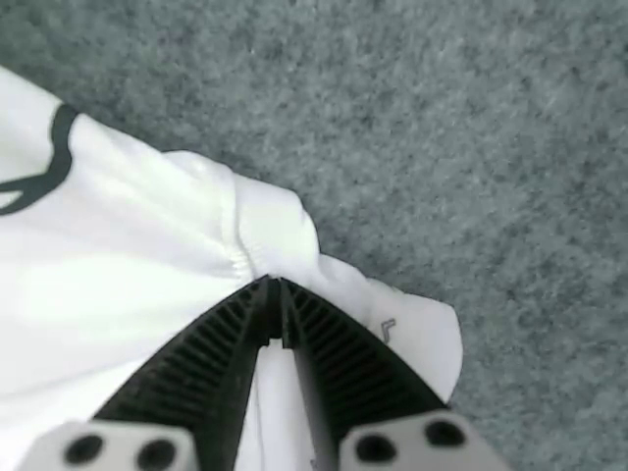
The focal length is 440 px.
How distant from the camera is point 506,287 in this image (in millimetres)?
127

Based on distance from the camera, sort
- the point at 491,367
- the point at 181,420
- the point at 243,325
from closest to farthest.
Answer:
the point at 181,420 → the point at 243,325 → the point at 491,367

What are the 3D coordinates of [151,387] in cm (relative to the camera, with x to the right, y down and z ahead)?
(-3.0, 3.0, 8.5)

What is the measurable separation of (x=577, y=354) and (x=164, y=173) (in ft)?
0.426

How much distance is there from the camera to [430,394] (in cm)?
8.4

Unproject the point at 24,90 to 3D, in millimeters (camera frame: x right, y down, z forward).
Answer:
(-63, -31, 99)

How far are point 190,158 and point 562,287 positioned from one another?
10.8cm

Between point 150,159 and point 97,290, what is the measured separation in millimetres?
37

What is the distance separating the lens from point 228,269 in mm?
116

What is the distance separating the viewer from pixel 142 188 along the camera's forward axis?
0.108 m

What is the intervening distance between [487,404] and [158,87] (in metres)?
0.131

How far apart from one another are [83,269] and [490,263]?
4.23 inches

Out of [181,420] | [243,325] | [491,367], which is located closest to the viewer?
[181,420]

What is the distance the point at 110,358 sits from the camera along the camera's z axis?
121 millimetres

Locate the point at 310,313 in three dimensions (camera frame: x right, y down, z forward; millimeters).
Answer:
(1, 20, 108)

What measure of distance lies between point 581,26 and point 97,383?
0.499 feet

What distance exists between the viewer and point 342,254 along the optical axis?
12.1cm

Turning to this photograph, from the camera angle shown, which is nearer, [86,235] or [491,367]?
[86,235]

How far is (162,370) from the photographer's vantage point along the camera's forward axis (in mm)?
89

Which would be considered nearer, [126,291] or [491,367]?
[126,291]

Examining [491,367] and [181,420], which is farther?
[491,367]

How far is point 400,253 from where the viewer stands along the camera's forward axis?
121 mm

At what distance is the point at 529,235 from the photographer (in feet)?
0.400
